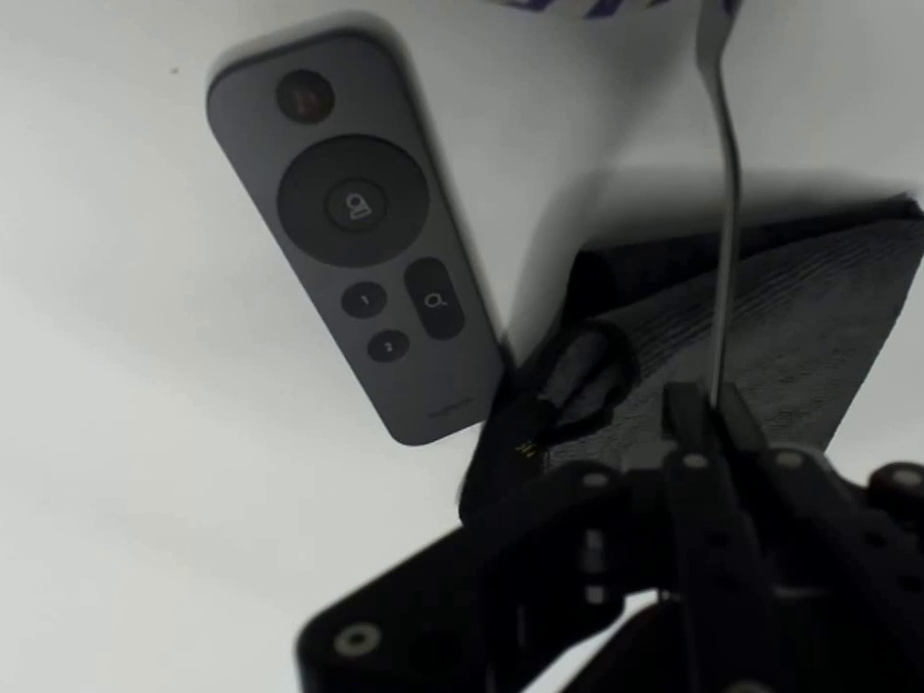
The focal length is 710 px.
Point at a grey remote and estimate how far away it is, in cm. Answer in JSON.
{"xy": [314, 120], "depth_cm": 17.3}
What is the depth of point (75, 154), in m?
0.165
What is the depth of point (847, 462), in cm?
39.9
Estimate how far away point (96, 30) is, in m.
0.152
